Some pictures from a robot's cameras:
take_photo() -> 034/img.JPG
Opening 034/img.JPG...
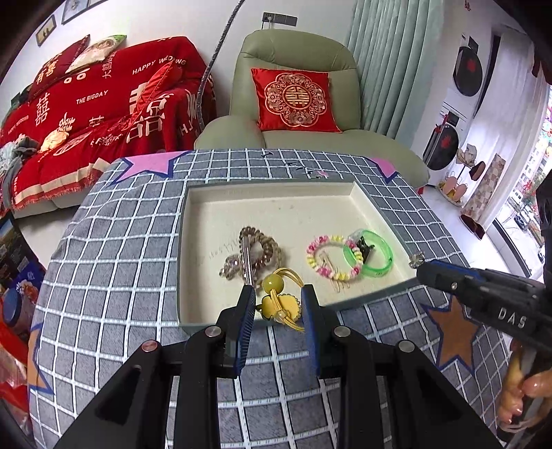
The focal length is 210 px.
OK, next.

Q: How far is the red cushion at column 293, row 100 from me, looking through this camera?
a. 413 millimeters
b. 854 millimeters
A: b. 854 millimeters
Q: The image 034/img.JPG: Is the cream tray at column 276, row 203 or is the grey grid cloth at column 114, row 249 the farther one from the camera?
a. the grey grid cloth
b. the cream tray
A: b. the cream tray
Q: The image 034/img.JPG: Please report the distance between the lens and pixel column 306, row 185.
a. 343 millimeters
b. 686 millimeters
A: a. 343 millimeters
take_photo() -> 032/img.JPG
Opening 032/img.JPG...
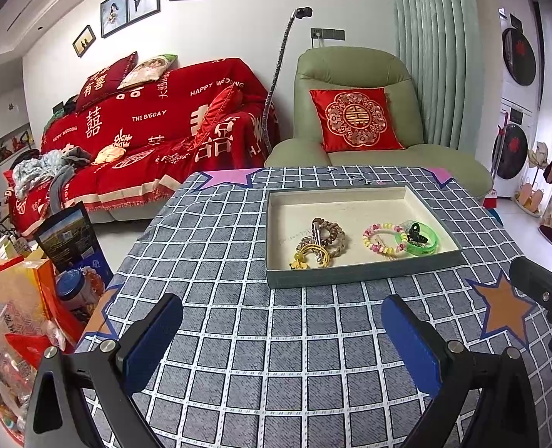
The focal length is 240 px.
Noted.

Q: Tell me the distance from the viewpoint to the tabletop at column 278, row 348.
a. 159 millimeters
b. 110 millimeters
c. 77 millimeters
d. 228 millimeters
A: d. 228 millimeters
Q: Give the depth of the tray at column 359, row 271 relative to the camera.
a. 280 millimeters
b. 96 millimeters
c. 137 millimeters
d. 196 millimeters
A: a. 280 millimeters
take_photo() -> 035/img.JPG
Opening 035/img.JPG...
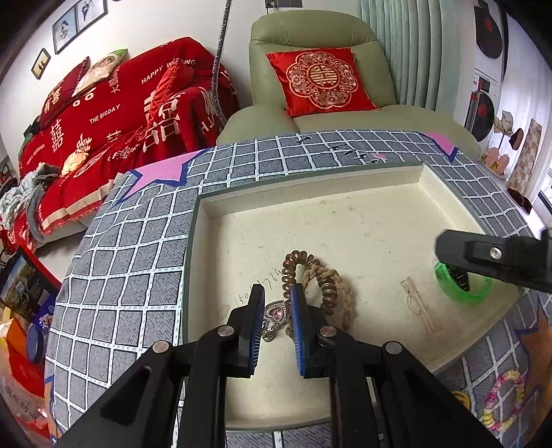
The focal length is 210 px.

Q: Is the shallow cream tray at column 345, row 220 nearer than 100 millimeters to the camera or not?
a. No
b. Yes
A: a. No
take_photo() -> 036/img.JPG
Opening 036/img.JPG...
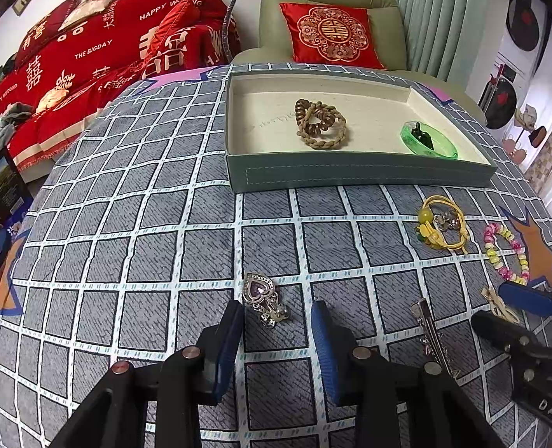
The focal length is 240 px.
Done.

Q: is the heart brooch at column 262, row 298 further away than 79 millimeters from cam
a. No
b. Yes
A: b. Yes
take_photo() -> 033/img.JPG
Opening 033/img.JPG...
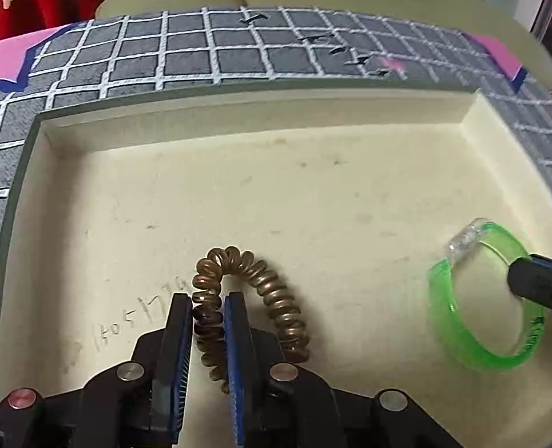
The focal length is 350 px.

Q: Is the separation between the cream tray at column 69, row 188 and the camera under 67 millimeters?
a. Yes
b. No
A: b. No
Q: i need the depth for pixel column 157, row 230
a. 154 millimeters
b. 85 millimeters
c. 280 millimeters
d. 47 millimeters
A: a. 154 millimeters
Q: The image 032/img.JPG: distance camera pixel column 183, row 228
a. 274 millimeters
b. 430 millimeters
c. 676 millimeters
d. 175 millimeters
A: b. 430 millimeters
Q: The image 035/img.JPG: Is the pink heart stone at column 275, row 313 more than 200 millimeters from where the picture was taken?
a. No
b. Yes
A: a. No
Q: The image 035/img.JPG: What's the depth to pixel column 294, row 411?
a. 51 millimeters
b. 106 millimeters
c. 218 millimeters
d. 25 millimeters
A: b. 106 millimeters
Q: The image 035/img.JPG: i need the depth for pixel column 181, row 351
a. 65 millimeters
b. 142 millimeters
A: a. 65 millimeters
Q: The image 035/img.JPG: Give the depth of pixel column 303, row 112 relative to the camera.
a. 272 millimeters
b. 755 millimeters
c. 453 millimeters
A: b. 755 millimeters
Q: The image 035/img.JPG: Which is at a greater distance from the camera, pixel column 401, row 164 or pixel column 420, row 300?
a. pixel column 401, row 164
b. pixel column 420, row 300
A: a. pixel column 401, row 164
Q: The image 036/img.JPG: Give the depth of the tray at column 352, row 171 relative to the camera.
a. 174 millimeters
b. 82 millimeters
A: a. 174 millimeters
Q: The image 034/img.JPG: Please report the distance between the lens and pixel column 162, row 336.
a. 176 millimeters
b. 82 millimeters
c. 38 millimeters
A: a. 176 millimeters
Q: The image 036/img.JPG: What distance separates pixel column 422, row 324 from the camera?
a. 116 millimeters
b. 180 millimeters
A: a. 116 millimeters
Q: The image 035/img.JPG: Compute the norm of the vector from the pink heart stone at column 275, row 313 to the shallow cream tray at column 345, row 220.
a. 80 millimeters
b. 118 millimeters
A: b. 118 millimeters
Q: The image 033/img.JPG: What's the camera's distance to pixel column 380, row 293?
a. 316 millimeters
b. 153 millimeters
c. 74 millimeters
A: b. 153 millimeters
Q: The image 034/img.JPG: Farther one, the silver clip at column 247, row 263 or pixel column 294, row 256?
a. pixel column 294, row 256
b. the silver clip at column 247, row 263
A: a. pixel column 294, row 256
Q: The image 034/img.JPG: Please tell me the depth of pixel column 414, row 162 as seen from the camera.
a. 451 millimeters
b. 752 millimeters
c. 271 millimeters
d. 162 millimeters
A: b. 752 millimeters
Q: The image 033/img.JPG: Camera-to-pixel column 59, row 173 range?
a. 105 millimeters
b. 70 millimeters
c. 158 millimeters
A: c. 158 millimeters
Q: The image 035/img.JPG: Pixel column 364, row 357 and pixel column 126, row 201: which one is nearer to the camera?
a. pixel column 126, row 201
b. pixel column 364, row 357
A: b. pixel column 364, row 357
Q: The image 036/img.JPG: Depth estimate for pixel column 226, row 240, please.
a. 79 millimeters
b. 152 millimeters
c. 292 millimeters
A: b. 152 millimeters
